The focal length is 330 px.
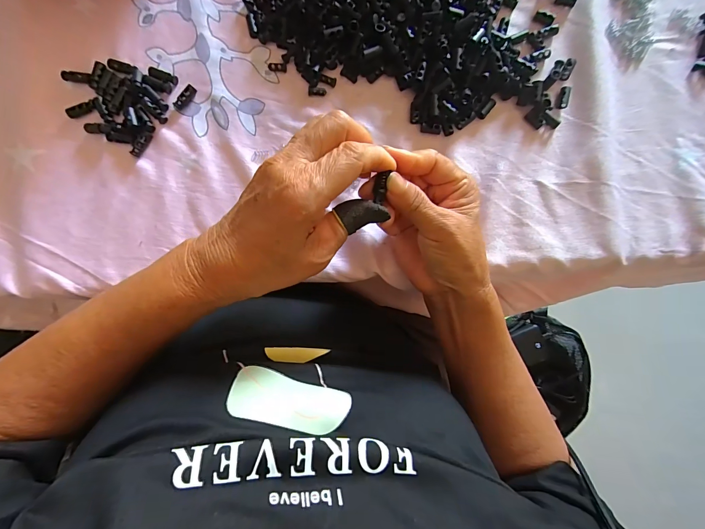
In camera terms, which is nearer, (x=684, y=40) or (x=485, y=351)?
(x=485, y=351)

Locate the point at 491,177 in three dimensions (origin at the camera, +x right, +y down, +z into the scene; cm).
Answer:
(12.9, -8.0, 30.3)

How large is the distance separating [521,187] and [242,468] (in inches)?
12.23

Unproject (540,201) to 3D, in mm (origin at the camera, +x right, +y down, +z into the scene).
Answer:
(175, -59, 304)

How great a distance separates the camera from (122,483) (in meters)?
0.152

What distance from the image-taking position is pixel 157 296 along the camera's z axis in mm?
204

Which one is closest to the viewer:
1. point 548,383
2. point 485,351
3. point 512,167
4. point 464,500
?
point 464,500

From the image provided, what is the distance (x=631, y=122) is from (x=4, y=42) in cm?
58.8

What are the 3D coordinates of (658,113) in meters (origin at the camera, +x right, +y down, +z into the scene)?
(0.294, -0.145, 0.314)

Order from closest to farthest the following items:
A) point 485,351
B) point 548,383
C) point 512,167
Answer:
point 485,351 < point 512,167 < point 548,383

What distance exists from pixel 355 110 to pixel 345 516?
30.7cm

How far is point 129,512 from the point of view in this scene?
0.143 m

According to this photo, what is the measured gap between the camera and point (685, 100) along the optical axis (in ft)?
1.032

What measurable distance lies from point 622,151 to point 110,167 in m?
0.475

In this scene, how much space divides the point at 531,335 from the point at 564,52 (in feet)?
1.569

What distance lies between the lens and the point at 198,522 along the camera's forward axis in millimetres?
145

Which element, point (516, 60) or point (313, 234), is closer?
point (313, 234)

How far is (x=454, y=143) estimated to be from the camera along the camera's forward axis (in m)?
0.305

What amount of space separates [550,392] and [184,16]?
75.3cm

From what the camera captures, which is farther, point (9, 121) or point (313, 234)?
point (9, 121)

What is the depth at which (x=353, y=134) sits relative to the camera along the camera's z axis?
203mm

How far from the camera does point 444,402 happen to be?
271 mm

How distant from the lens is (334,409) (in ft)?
0.715
